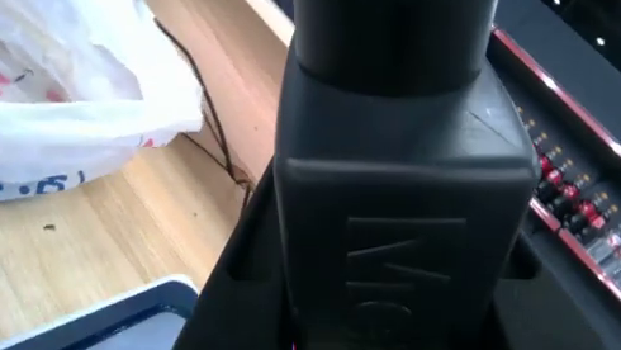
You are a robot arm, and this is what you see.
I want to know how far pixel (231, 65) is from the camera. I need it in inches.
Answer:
21.8 inches
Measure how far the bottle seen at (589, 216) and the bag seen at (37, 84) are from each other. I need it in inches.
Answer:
70.2 inches
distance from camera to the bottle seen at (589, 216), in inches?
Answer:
60.3 inches
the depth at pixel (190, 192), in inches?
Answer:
15.8 inches
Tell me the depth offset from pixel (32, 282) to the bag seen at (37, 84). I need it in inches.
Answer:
4.4 inches
